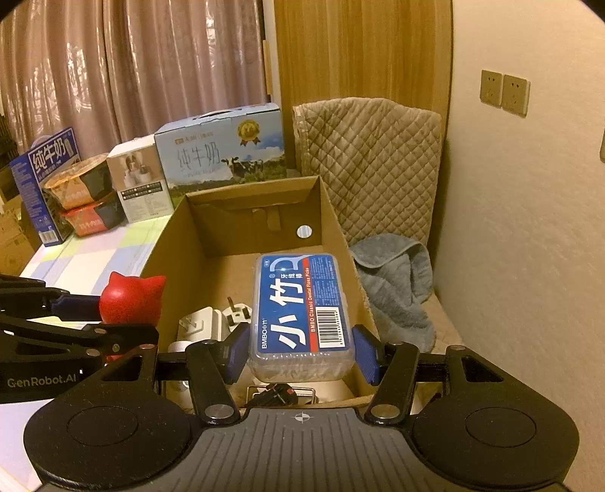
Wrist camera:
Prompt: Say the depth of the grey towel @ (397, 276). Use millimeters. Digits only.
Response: 722

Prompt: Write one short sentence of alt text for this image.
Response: A black robot gripper holds a clear plastic container with a blue label in front of an open box, beside a table and a chair.

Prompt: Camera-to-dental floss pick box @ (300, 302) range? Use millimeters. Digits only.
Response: 141

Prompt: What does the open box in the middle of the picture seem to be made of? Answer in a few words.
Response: Brown cardboard

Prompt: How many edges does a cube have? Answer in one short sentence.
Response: A cube has 12 edges.

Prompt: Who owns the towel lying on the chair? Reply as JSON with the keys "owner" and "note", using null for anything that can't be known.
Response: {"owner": null, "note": "The photo doesn't show who the towel belongs to."}

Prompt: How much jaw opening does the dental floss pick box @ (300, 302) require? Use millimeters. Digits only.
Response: 47

